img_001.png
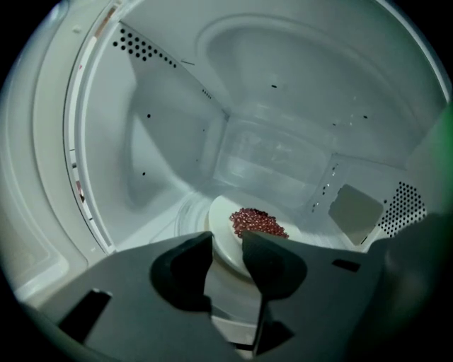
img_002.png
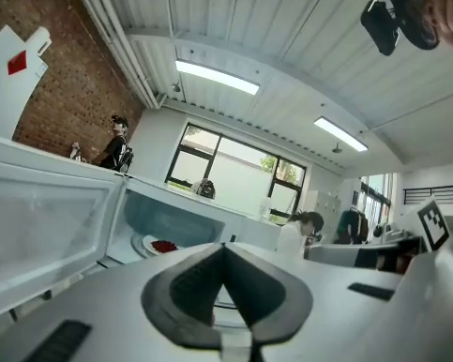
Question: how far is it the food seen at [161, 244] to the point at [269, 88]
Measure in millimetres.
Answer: 2335 mm

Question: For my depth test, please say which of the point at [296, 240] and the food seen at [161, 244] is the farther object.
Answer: the point at [296, 240]

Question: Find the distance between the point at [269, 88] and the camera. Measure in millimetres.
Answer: 1863 mm

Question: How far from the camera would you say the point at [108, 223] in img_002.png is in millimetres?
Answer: 262 mm

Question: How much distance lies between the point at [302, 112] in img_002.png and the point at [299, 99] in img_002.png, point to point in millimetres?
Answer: 316 mm

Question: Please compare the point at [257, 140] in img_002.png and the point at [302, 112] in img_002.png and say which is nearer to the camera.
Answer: the point at [302, 112] in img_002.png

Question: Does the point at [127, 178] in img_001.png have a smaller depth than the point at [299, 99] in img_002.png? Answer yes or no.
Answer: yes

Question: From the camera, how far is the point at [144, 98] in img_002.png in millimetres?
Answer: 2409 mm

